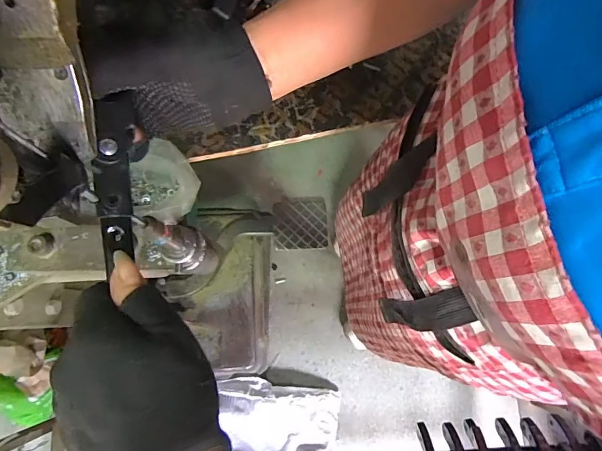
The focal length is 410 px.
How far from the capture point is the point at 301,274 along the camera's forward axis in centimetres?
124.7

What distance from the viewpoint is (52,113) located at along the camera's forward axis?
0.184 meters

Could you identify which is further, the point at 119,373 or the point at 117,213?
the point at 117,213

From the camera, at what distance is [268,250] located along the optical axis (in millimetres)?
1250

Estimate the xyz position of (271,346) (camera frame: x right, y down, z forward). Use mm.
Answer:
(-85, 348, 1187)

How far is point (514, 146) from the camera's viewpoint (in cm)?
16.4

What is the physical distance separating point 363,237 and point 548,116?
1.844 ft

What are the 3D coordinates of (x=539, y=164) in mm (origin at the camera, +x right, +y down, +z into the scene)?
(93, -24, 162)

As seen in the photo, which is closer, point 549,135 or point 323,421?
point 549,135

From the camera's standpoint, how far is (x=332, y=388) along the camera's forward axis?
3.792 ft

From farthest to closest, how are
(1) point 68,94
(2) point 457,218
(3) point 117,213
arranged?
(3) point 117,213 > (2) point 457,218 > (1) point 68,94

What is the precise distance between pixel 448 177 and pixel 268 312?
3.335 ft

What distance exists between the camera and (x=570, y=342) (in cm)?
15.3

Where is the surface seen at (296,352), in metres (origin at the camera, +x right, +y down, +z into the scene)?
(-0.012, 0.365, 1.189)

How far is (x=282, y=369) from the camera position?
117.6 centimetres

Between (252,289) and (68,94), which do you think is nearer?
(68,94)

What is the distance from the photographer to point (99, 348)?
0.202 metres

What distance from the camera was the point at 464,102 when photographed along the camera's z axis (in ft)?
0.639

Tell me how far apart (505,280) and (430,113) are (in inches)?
10.20

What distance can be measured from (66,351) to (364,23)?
0.276m

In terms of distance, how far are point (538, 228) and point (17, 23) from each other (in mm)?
204

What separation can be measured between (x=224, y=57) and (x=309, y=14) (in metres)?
0.068

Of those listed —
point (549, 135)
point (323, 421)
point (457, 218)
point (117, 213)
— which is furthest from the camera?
point (323, 421)
